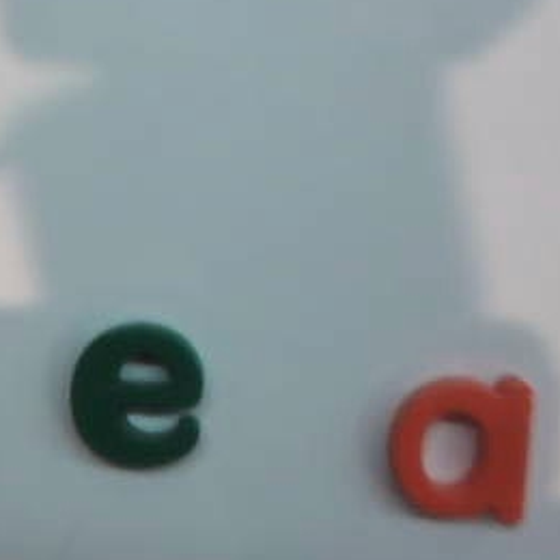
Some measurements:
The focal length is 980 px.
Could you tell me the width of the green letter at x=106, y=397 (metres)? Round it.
around 0.02 metres
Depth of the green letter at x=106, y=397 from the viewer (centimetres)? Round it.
around 16 centimetres
